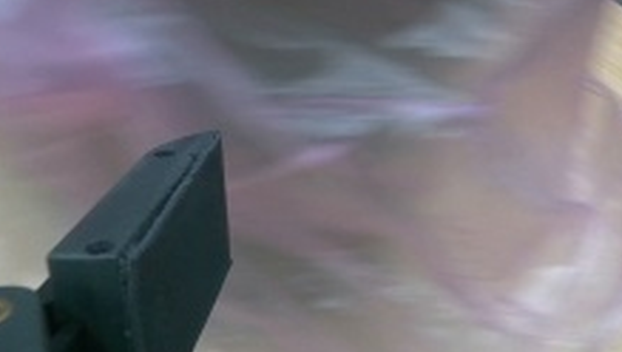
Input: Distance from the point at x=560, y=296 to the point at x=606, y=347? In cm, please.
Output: about 2.7 cm
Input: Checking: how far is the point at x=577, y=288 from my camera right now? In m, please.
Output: about 0.273 m
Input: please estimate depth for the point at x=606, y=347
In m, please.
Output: about 0.256 m
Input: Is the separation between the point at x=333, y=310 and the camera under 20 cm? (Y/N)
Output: N
